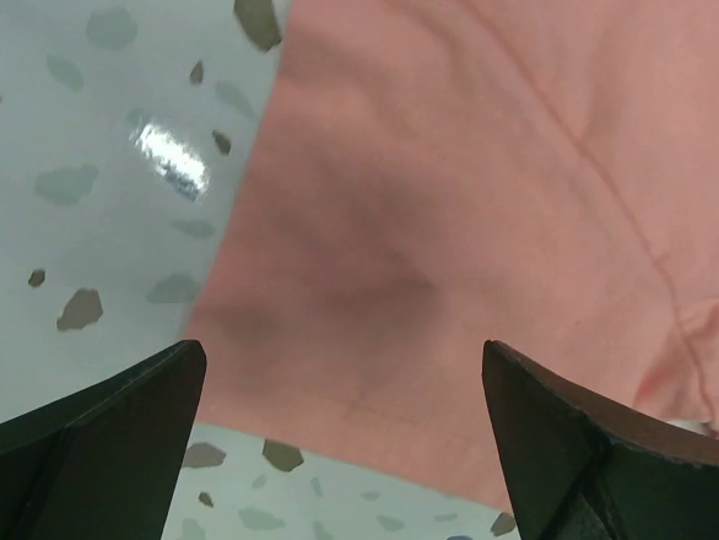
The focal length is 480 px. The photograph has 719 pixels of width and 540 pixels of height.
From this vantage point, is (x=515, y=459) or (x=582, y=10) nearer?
(x=515, y=459)

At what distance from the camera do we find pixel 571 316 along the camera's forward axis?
0.184 meters

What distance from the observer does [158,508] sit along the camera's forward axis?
0.379ft

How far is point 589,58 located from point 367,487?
0.186 metres

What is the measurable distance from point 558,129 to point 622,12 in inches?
1.56

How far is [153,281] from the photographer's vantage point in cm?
17.0

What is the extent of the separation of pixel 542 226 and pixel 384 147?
6.4cm

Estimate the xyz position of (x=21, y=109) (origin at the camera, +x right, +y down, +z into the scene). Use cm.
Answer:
(-10.5, -5.0, 14.9)

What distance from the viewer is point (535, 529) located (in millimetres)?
103

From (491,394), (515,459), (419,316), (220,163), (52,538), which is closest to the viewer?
(52,538)

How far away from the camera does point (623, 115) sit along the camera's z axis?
0.161 m

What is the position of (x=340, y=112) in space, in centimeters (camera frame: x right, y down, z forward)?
(-0.6, -5.1, 15.5)

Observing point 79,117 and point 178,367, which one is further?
point 79,117

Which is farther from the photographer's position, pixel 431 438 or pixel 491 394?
pixel 431 438

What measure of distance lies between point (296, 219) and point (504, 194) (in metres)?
0.073

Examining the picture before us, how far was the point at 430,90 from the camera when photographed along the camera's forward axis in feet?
0.506

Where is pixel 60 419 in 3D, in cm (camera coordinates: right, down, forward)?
(-5.4, 2.7, 8.6)

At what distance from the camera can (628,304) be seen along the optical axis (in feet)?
0.605

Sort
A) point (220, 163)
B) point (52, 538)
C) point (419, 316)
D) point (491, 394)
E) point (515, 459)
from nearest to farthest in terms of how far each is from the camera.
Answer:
point (52, 538)
point (515, 459)
point (491, 394)
point (220, 163)
point (419, 316)

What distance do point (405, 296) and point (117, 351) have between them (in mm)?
109

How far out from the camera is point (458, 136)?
0.160 metres

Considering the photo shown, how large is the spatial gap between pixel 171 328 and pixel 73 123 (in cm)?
7.5

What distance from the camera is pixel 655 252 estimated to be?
0.178 m
